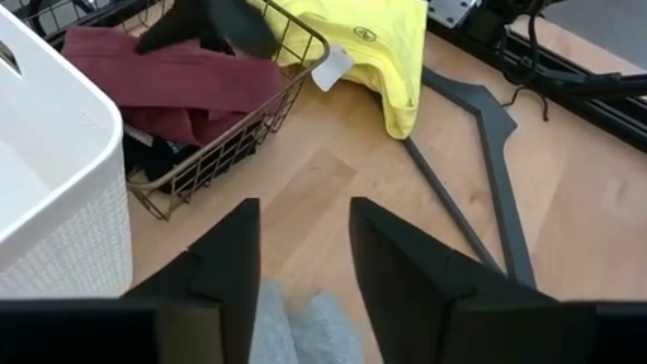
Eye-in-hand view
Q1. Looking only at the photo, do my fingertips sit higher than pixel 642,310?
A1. Yes.

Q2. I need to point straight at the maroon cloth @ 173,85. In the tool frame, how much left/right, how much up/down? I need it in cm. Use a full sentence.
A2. To center the maroon cloth @ 173,85 on the tool axis, the gripper moves 9.4 centimeters to the left and 2.6 centimeters down.

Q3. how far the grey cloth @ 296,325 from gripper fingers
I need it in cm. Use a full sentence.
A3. The distance from the fingertips to the grey cloth @ 296,325 is 24.6 centimeters.

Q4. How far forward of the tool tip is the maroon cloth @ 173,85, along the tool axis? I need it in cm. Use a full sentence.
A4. Along the gripper's pointing direction, the maroon cloth @ 173,85 lies ahead of the fingertips by 27.0 centimeters.

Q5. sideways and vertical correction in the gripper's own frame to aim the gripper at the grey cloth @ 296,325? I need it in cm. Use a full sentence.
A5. In the gripper frame, pointing the fingers straight at the grey cloth @ 296,325 calls for a shift of 1.4 centimeters to the right and 19.0 centimeters down.

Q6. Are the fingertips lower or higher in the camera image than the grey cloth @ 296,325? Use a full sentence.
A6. In the camera image, the fingertips appear higher than the grey cloth @ 296,325.

